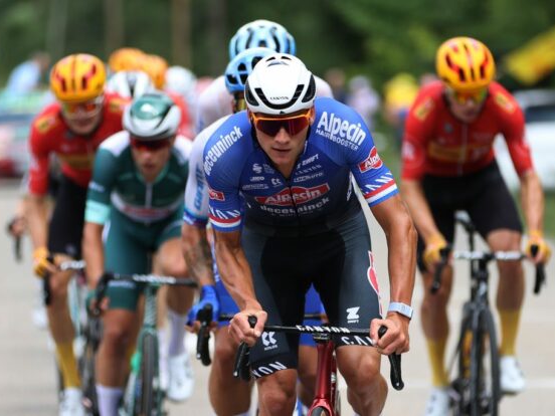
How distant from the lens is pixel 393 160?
69881 millimetres

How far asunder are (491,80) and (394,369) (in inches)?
212

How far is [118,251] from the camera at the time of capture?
1712 centimetres

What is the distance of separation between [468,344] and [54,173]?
236 inches

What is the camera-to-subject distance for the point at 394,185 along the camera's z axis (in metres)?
11.9

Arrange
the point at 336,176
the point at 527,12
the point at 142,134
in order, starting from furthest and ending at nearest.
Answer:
the point at 527,12
the point at 142,134
the point at 336,176

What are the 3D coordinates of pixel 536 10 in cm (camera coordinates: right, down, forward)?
(537, -410, 6682)

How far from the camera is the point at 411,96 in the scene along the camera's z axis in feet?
220

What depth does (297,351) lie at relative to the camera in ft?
41.5

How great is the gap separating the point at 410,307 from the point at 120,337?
4.86 m

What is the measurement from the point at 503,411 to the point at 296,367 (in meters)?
6.29

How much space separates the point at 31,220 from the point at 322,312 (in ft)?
15.6

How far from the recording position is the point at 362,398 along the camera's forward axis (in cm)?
1243

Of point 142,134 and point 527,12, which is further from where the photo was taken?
point 527,12

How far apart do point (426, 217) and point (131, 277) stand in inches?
77.6

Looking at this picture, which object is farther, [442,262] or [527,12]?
[527,12]

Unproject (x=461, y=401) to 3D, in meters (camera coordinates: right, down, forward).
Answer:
(0.96, 1.00, 16.69)

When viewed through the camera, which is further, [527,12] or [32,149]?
[527,12]

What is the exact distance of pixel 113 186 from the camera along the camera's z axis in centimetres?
1645

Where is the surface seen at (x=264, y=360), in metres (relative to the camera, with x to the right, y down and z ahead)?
(-0.05, 0.59, 12.44)

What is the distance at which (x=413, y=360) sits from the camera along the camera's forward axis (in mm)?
22455

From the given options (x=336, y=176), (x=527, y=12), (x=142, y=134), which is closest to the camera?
(x=336, y=176)

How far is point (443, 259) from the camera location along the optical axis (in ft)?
53.1
